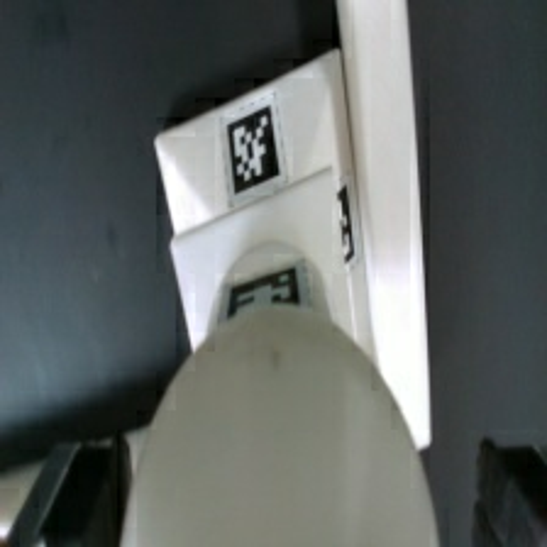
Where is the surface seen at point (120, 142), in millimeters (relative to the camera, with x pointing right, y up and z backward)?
(-74, 34, -183)

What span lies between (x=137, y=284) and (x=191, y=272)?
0.079 meters

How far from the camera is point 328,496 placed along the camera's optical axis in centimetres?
6.0

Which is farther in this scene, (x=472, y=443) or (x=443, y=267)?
(x=472, y=443)

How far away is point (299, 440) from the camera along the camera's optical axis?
6.2 centimetres

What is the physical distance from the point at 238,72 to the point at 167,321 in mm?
80

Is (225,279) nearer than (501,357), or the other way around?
(225,279)

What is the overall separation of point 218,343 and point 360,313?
0.431ft

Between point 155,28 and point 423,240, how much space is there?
0.141 meters

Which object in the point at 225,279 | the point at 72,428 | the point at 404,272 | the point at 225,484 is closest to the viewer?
the point at 225,484

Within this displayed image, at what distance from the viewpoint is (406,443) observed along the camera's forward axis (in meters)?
0.066

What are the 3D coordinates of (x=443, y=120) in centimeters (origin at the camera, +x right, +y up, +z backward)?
(8.0, 4.0, -18.6)

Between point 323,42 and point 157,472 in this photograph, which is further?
point 323,42

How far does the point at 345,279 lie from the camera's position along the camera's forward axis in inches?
5.10

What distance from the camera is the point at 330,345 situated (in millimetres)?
69

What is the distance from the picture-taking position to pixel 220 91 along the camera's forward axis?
0.180 metres

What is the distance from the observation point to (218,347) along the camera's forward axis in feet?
0.221

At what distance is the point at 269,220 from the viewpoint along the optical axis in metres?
0.126

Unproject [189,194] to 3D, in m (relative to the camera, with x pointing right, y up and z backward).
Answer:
(-0.039, 0.019, -0.170)

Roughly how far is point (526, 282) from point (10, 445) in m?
0.281

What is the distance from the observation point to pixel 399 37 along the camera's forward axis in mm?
148

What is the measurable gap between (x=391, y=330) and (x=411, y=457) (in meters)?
0.110

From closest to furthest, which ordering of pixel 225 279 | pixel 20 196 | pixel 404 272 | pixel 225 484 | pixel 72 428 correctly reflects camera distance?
pixel 225 484 < pixel 225 279 < pixel 404 272 < pixel 20 196 < pixel 72 428
